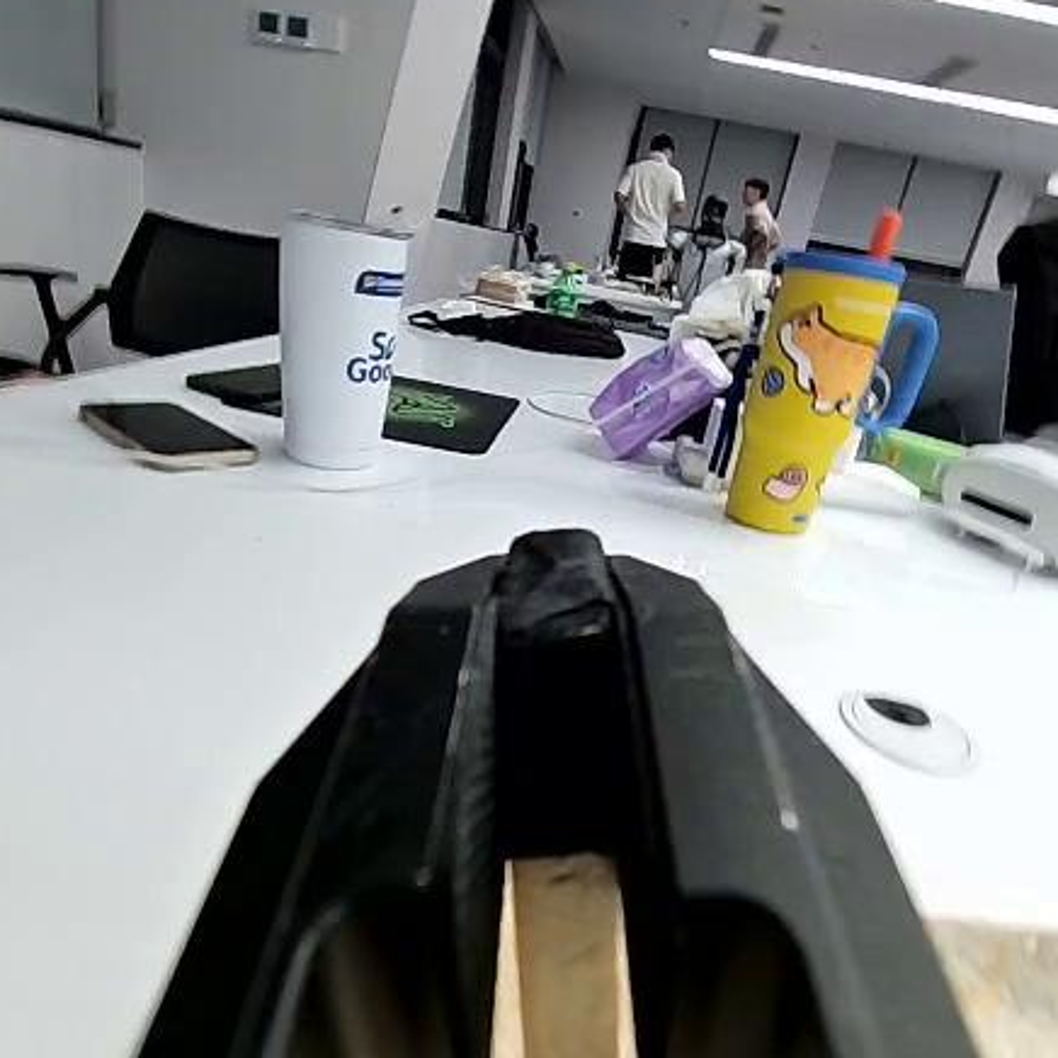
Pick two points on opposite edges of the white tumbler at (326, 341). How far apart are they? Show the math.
Physical size ~ 7.7 cm
Edge pixels: (280, 336), (393, 350)
Size in the image = sqrt((393 - 280)**2 + (350 - 336)**2) = 114 px
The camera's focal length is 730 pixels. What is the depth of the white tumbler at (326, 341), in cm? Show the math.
Depth = focal length * physical size / size in the image = 730 * 7.7 / 114 = 49.3 cm
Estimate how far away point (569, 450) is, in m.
0.69
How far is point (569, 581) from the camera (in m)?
0.09
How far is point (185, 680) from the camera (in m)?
0.27
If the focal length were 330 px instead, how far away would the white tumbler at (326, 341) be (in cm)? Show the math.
Depth = focal length * physical size / size in the image = 330 * 7.7 / 114 = 22.3 cm
